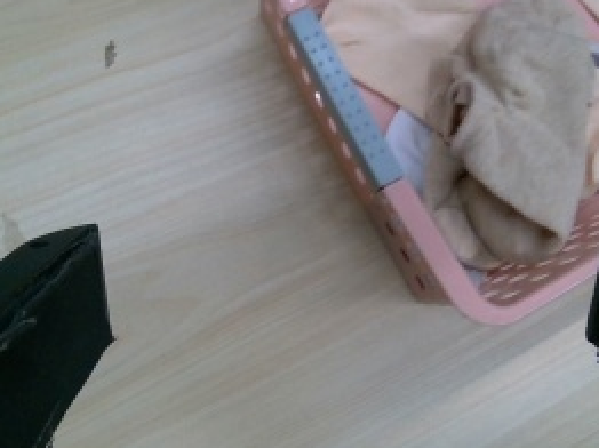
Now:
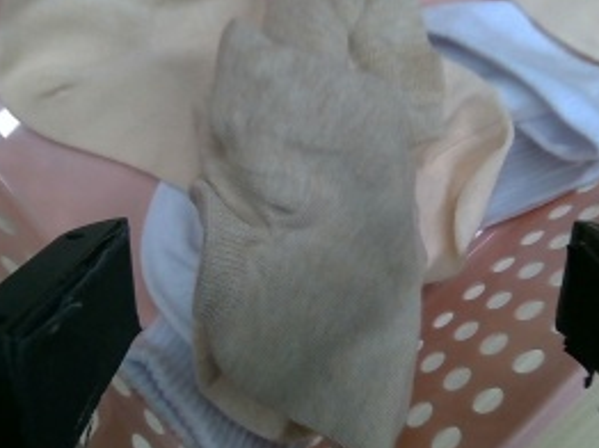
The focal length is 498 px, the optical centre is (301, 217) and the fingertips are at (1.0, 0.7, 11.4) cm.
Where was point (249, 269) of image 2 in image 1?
[491, 122]
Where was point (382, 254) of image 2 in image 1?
[566, 132]
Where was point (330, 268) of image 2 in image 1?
[535, 133]
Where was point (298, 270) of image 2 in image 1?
[519, 130]
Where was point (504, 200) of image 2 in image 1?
out of view
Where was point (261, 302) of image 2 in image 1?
[497, 139]
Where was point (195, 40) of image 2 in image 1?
[434, 33]
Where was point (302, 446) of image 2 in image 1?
[487, 267]
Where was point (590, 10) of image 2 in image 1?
out of view
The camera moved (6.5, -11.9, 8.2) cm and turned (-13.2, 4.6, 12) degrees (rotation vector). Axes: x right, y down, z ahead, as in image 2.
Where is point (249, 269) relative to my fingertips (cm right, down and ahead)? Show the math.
Match in image 1: (491, 122)
Lens distortion: small
With the camera's turn undone = (491, 122) rotated by (13.2, -4.6, -12) degrees = (423, -36)
Shift in y = -36 − 269 = -305 px
Pixels from centre = -36 − 217 = -253 px
Depth = (focal length × move down − pixels from centre × move ahead) / shift = (498 × (-11.9) − (-253) × 8.2) / (-305) = (-5926.2 − (-2074.6)) / (-305) = -3851.6 / (-305) = 12.6 cm
Right of the camera = (x − centre x) × depth / focal length = (249 − 301) × 12.6 / 498 = -1.3 cm
Down from the camera = (y − centre y) × depth / focal length = (269 − 217) × 12.6 / 498 = 1.3 cm
From the fingertips = (right, down, depth) − fingertips = (-1.3, 1.3, 12.6) − (1.0, 0.7, 11.4) = (-2.3, 0.6, 1.2) cm
Is that point where the fingertips would close? maybe
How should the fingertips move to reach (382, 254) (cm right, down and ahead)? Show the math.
Match in image 1: (566, 132)
Lens distortion: small
With the camera's turn undone = (566, 132) rotated by (13.2, -4.6, -12) degrees = (499, -40)
Shift in y = -40 − 254 = -294 px
Pixels from centre = -40 − 217 = -257 px
Depth = (focal length × move down − pixels from centre × move ahead) / shift = (498 × (-11.9) − (-257) × 8.2) / (-294) = (-5926.2 − (-2107.4)) / (-294) = -3818.8 / (-294) = 13.0 cm
Right of the camera = (x − centre x) × depth / focal length = (382 − 301) × 13.0 / 498 = 2.1 cm
Down from the camera = (y − centre y) × depth / focal length = (254 − 217) × 13.0 / 498 = 1.0 cm
From the fingertips = (right, down, depth) − fingertips = (2.1, 1.0, 13.0) − (1.0, 0.7, 11.4) = (1.1, 0.3, 1.6) cm
Is that point where the fingertips would close? no
